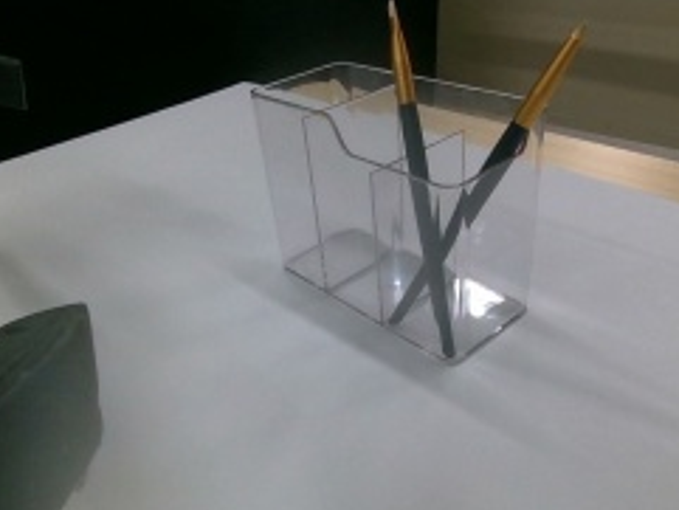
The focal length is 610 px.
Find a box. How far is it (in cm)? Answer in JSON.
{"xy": [347, 195], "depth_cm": 26.6}
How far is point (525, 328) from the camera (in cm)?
28.4
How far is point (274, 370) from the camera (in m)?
0.28
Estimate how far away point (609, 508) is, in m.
0.20
